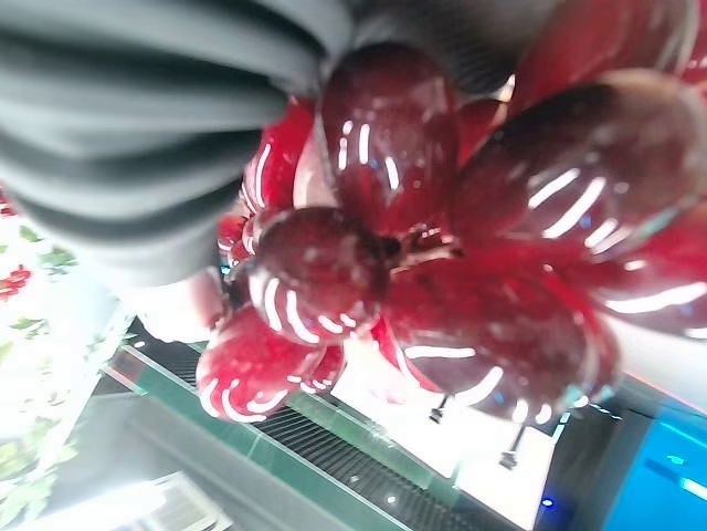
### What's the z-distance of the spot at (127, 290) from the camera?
0.079 metres

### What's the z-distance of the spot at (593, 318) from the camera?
0.065 metres

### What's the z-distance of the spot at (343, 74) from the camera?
0.062 metres

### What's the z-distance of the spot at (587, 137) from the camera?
0.051 metres

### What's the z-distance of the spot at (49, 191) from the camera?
0.051 metres

